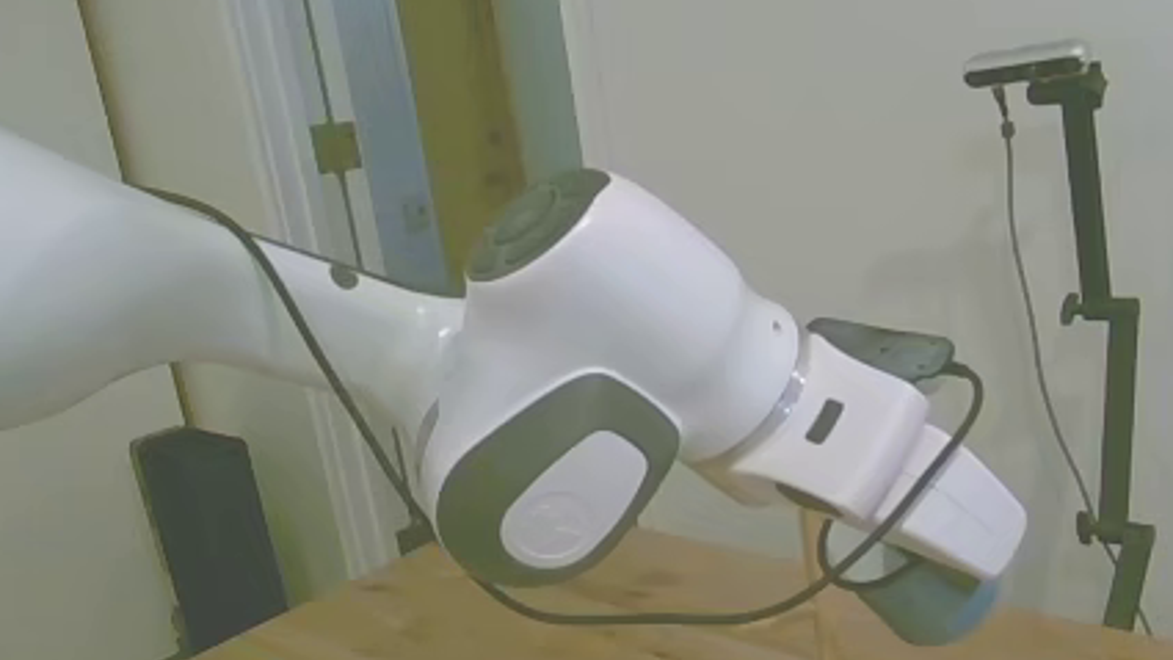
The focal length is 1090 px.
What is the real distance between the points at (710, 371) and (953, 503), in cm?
12.2
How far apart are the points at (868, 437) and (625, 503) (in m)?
0.108
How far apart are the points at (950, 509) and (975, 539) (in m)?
0.021
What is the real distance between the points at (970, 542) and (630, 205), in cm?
21.1
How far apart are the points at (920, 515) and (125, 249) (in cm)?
33.1
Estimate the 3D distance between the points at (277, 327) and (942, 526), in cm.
31.4
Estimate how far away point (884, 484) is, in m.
0.467
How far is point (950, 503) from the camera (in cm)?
47.8
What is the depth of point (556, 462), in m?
0.441
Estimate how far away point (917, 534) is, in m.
0.474
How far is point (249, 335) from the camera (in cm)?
49.6
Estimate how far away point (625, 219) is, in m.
0.440
